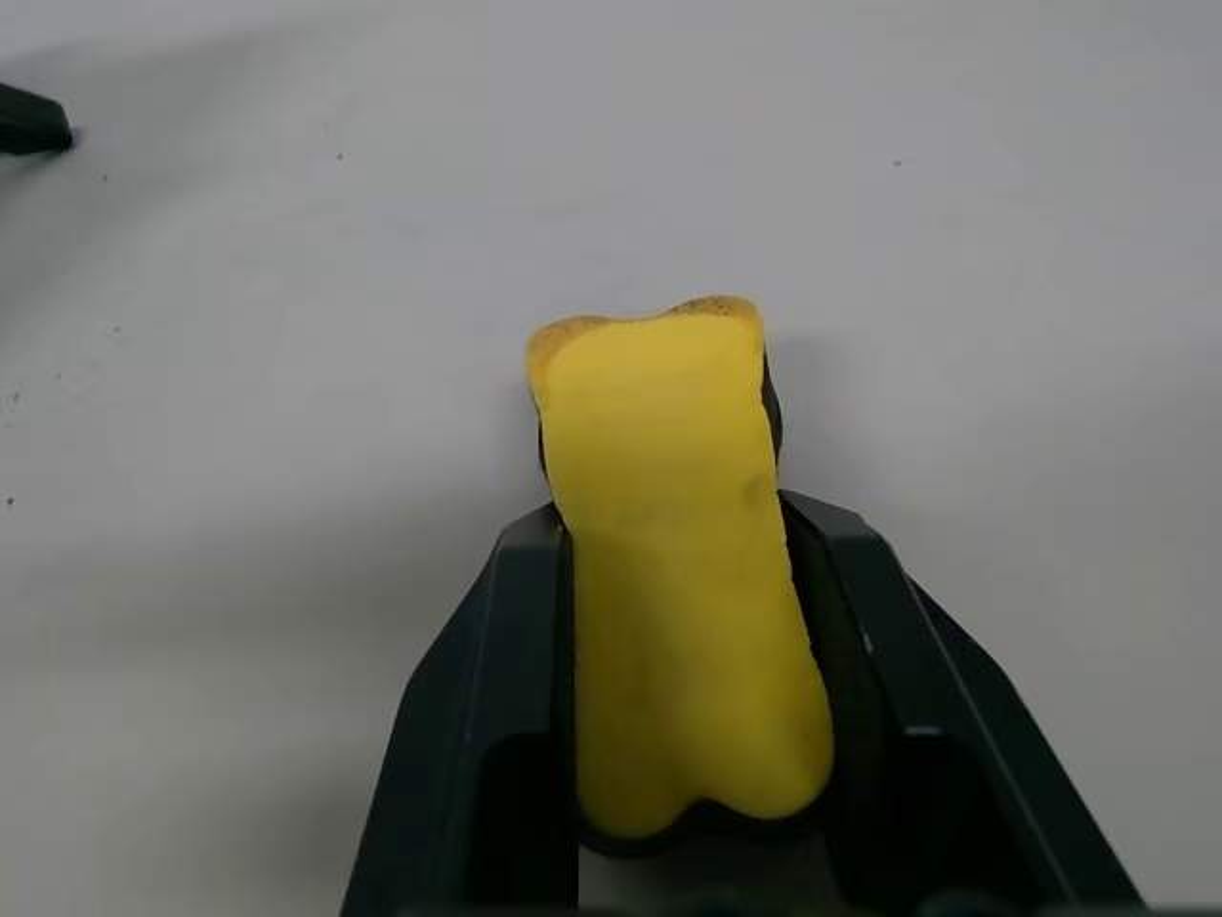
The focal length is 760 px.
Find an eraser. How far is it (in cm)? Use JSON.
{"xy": [676, 575], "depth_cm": 8.2}
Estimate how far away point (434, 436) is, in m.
0.132
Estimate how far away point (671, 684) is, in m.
0.078
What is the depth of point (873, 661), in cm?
6.5
